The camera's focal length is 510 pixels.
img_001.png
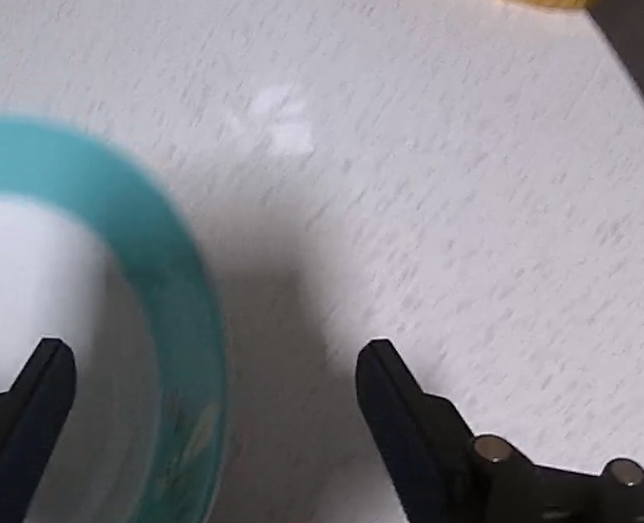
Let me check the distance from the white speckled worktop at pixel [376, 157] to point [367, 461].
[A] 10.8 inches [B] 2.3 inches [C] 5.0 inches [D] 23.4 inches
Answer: C
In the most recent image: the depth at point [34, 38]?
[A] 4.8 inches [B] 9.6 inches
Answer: B
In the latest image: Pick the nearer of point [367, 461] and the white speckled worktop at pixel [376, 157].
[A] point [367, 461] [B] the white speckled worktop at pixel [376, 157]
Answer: A
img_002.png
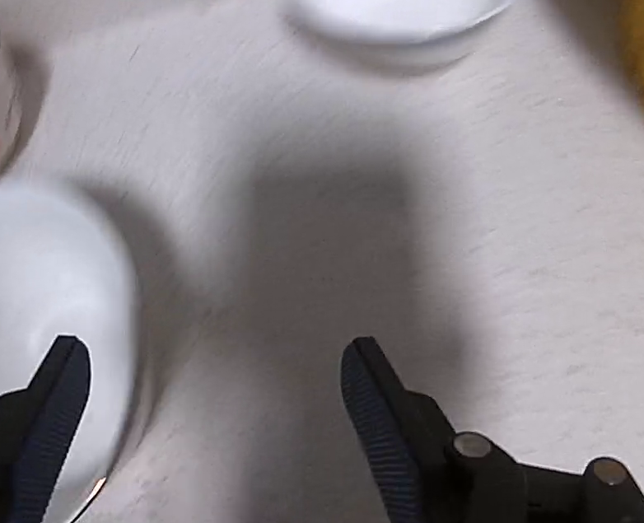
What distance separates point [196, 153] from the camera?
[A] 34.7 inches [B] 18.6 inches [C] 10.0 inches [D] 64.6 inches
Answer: C
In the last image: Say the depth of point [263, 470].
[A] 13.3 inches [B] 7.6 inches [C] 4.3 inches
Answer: B
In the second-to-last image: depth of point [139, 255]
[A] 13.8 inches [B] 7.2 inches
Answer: B
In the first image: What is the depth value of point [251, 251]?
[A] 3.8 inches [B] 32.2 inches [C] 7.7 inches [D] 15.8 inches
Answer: C
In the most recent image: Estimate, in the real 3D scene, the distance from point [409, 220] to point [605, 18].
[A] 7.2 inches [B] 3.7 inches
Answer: A
